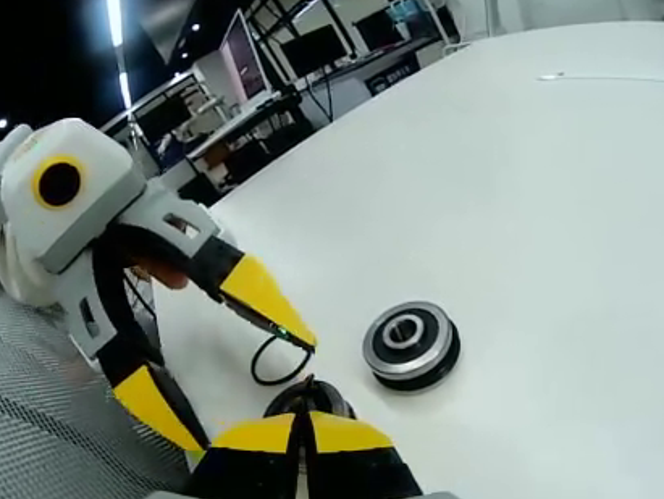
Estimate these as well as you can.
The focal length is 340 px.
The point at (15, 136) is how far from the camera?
12.4 centimetres
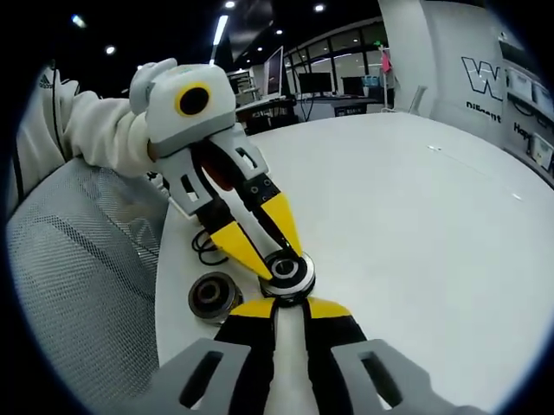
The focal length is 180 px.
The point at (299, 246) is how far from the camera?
12.9 centimetres
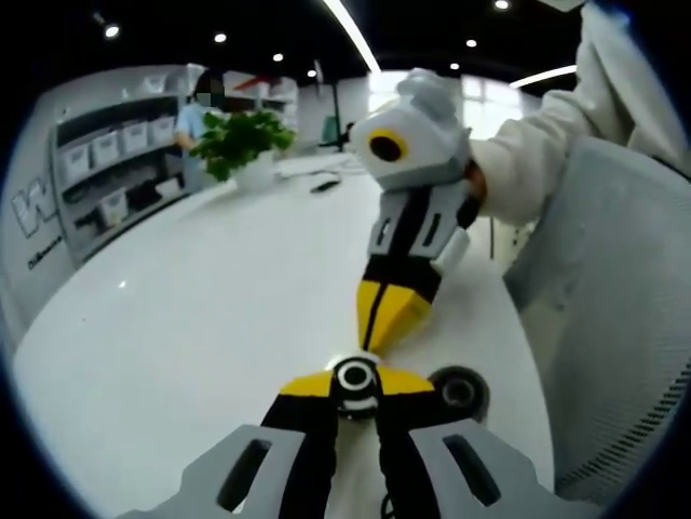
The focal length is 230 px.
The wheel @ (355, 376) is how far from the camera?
12.0 centimetres
